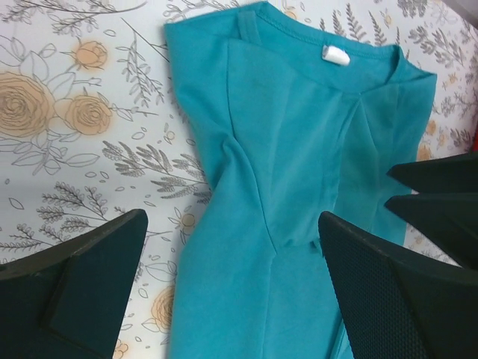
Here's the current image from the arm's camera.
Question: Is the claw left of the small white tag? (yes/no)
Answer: yes

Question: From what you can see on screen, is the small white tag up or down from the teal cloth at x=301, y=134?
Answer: up

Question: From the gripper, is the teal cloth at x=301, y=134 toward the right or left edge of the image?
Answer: right

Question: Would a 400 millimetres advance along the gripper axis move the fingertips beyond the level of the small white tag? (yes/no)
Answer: yes

